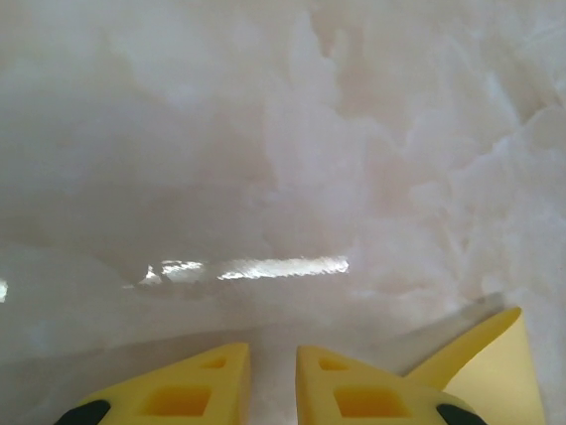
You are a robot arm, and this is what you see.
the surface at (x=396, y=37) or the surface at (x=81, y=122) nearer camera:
the surface at (x=81, y=122)
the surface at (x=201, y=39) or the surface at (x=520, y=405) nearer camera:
the surface at (x=201, y=39)
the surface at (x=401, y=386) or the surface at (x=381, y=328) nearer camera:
the surface at (x=401, y=386)
